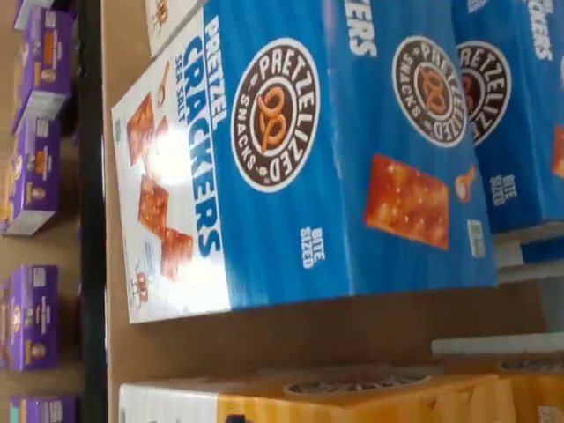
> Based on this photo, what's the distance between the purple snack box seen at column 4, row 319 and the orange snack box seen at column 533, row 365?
76.5 centimetres
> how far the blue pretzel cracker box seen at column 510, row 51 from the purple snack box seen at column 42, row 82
71.5 centimetres
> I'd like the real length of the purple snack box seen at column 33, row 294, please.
13.5 centimetres
